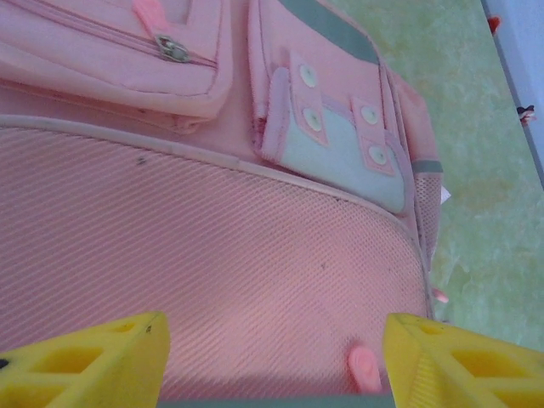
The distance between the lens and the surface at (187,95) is 5.5in.
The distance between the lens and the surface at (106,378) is 2.4in.
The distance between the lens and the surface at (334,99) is 8.3in.
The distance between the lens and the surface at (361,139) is 8.3in.
